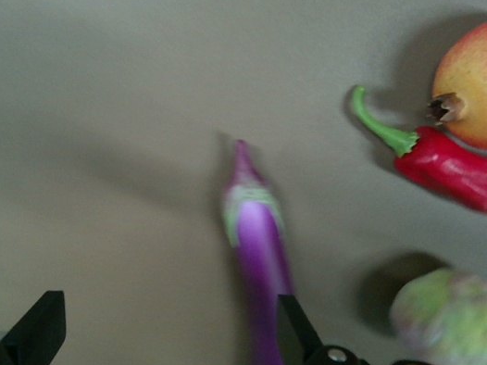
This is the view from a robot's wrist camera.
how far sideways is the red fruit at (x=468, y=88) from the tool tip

155mm to the right

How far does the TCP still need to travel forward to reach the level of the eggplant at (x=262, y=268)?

77mm

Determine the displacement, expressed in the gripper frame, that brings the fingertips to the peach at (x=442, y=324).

161mm to the right; 31mm down; 50mm forward

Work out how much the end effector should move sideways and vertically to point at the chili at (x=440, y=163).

158mm to the right; 67mm up

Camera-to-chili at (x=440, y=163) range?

213mm

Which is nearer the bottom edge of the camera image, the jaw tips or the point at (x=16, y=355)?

the point at (x=16, y=355)

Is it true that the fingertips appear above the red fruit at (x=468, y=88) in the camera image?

no

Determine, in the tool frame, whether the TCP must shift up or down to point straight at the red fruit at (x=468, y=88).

up

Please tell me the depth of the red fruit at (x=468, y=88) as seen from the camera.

187mm

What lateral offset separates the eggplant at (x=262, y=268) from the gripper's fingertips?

56mm to the right

